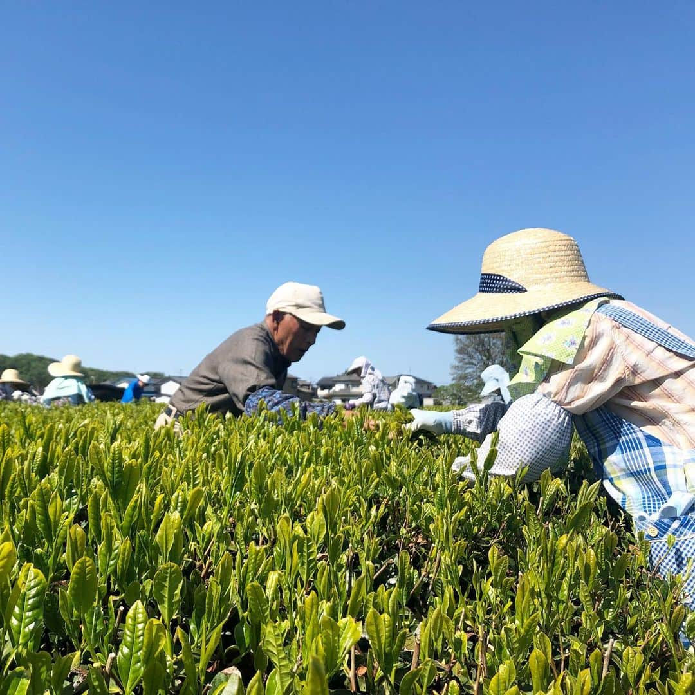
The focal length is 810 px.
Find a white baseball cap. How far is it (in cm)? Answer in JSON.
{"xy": [303, 304], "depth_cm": 302.5}
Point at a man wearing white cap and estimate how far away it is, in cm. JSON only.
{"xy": [258, 360], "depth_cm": 277.6}
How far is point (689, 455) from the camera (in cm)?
186.7
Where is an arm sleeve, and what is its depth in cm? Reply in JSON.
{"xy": [526, 439], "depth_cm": 187.1}
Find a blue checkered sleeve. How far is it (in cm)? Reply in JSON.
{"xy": [285, 403], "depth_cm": 264.1}
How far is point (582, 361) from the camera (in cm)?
186.8
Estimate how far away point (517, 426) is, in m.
1.88
